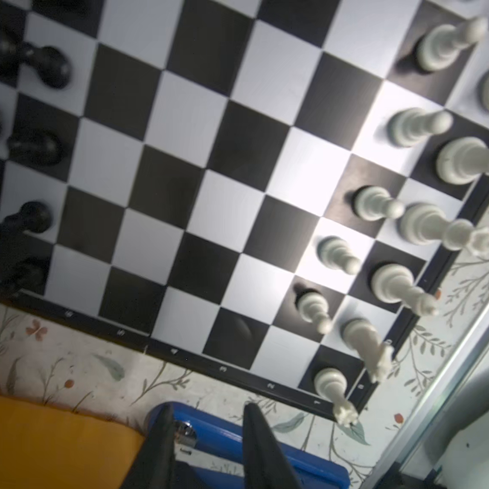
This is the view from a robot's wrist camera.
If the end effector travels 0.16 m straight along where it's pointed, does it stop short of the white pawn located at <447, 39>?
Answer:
No.
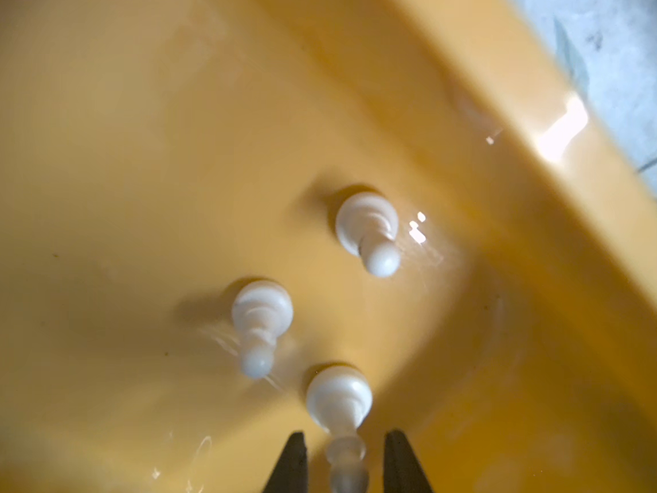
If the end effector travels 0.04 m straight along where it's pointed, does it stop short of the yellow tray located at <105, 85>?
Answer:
No.
